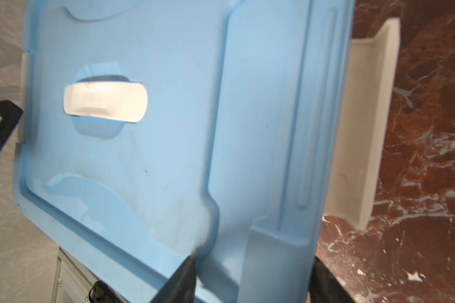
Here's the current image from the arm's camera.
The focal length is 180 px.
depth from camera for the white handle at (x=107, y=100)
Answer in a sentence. The white handle at (x=107, y=100) lies at roughly 12.9 cm from the camera.
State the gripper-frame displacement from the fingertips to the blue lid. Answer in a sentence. The fingertips will meet the blue lid after a gripper-frame move of 2.0 cm to the left, 3.8 cm up and 1.8 cm forward.
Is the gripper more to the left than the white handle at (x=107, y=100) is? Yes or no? no
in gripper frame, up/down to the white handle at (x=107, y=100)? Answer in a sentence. On the wrist cam picture, the white handle at (x=107, y=100) is away from where the fingers aim, vertically, by 6.4 cm up.
